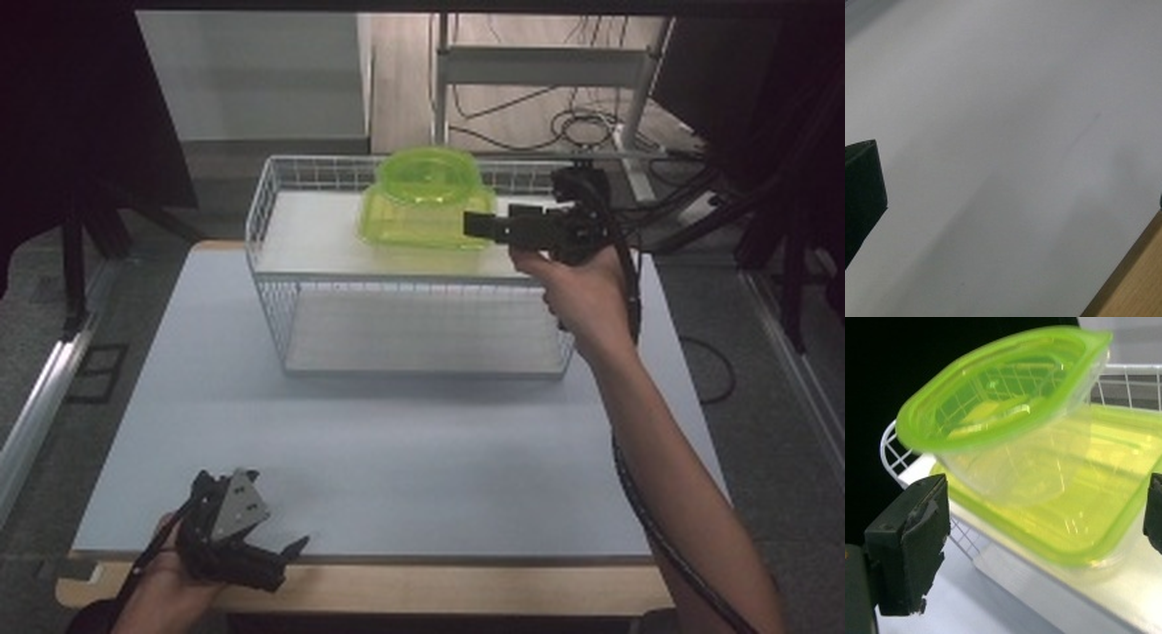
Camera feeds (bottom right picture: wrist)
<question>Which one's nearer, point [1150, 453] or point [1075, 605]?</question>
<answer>point [1150, 453]</answer>
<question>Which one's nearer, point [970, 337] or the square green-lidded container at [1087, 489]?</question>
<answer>square green-lidded container at [1087, 489]</answer>
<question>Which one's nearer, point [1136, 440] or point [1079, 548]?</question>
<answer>point [1079, 548]</answer>
